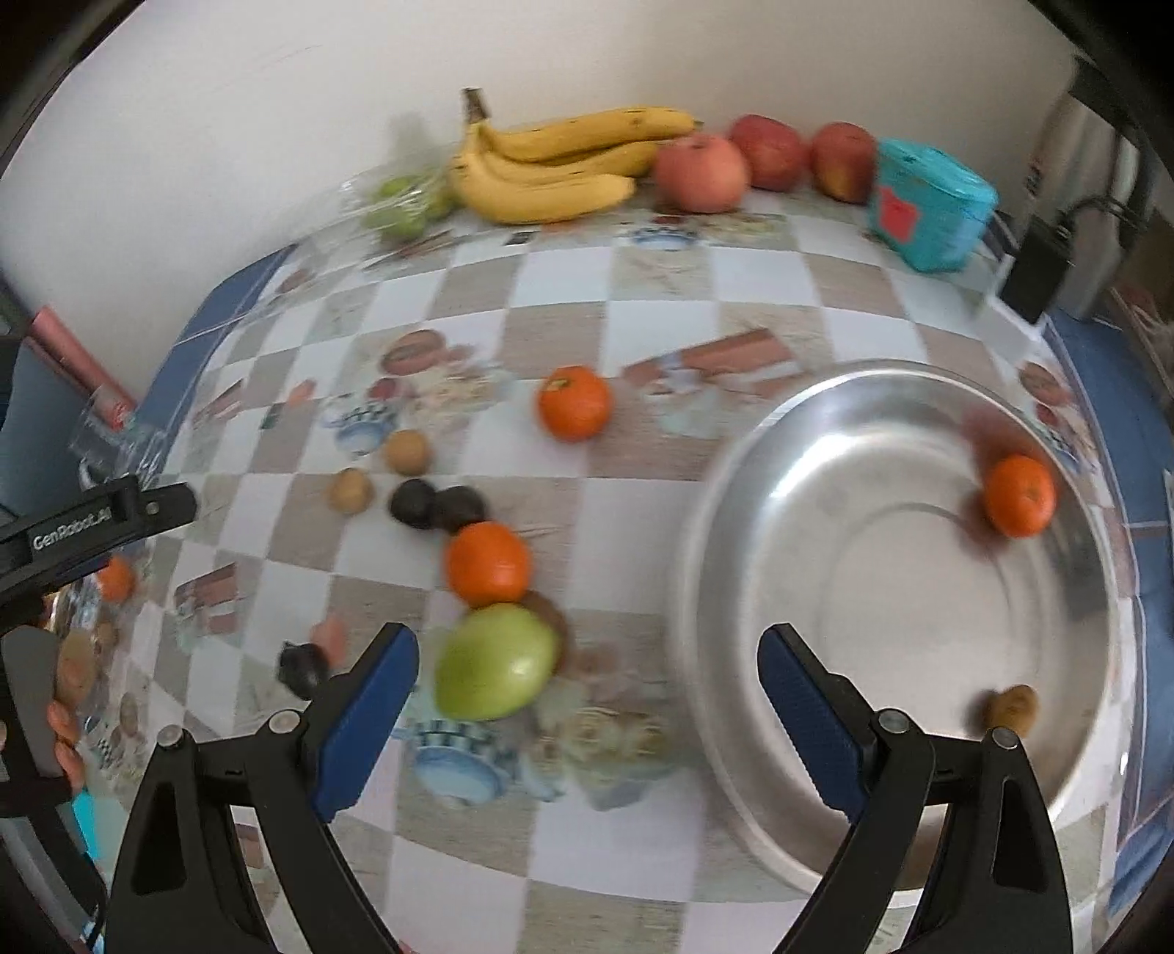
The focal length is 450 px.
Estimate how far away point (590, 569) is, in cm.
19.3
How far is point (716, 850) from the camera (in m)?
0.13
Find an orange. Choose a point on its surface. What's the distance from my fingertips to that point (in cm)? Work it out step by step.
Where the fingertips would meet: pixel (588, 628), depth ~ 12.9 cm
Orange: pixel (486, 558), depth ~ 17.1 cm
Ahead = object depth - fingertip depth = 17.1 - 12.9 = 4.2 cm
Right of the fingertips ~ -3.9 cm
Down from the fingertips ~ -1.6 cm
Total distance = sqrt(ahead**2 + right**2 + down**2) = sqrt(4.2**2 + (-3.9)**2 + (-1.6)**2) = 6.0 cm
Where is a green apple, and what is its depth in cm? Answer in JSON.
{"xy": [499, 657], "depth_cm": 15.0}
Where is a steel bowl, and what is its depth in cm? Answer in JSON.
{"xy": [841, 521], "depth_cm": 17.8}
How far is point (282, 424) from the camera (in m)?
0.28
